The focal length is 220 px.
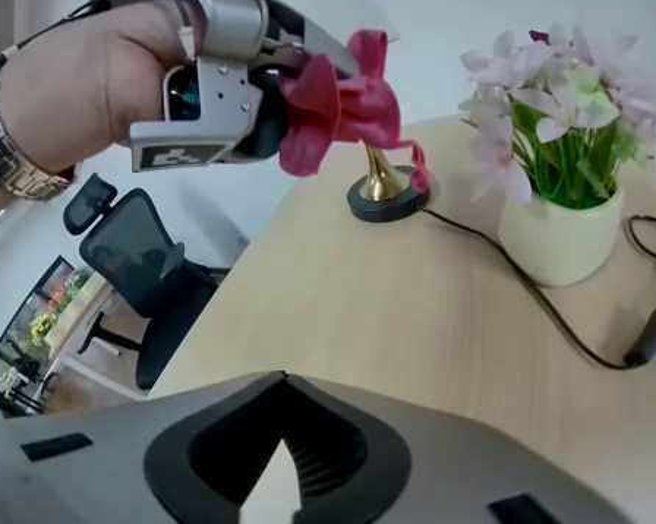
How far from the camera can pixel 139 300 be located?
87.2 cm

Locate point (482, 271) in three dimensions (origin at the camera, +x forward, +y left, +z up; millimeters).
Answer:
(213, -161, -9)

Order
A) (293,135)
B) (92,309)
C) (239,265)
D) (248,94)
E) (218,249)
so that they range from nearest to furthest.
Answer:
(248,94) < (293,135) < (239,265) < (92,309) < (218,249)

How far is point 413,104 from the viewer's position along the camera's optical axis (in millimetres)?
526

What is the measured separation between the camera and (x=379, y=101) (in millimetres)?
123

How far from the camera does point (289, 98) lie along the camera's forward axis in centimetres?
11.9

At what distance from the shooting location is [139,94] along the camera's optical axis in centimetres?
6.1

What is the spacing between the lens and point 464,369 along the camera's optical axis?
16.1 centimetres

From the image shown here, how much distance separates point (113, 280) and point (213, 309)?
962mm

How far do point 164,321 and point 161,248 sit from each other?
1.193 ft

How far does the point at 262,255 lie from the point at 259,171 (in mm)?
632

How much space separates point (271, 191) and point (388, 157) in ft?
2.00

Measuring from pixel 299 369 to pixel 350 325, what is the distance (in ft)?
0.23

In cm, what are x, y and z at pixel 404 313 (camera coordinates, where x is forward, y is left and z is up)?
(21.6, -7.7, -5.1)

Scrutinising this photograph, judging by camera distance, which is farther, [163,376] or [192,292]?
[192,292]

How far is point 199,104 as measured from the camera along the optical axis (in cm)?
7.7

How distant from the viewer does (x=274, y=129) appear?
138 mm

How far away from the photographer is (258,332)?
26.5 centimetres

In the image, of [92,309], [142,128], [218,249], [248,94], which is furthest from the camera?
[218,249]

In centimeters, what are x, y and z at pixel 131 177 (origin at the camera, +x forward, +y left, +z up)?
(109.5, 132.2, 59.5)

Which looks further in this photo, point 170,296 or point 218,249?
point 218,249

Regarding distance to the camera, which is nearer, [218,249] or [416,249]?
[416,249]

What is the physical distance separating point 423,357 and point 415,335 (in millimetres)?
22
